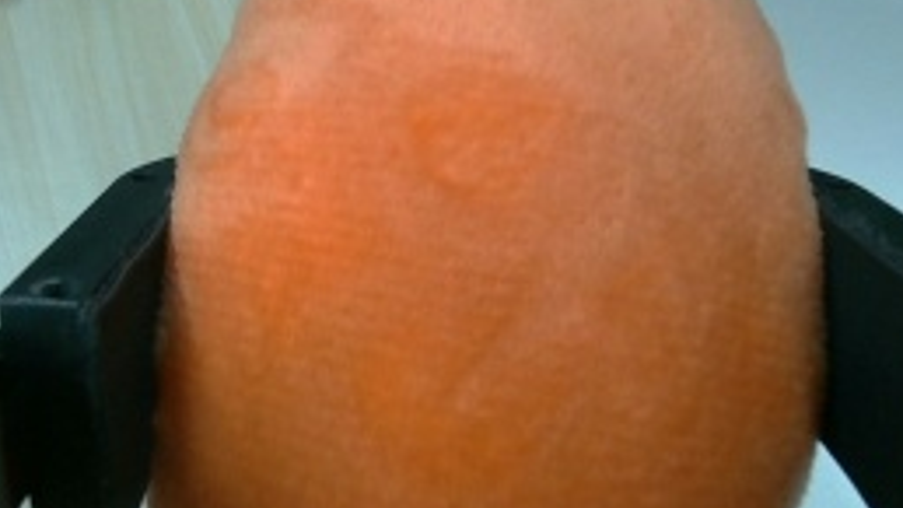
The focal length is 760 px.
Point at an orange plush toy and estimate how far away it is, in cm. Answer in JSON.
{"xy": [491, 331], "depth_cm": 6.1}
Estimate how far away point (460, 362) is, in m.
0.061
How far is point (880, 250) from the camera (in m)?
0.072
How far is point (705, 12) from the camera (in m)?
0.072
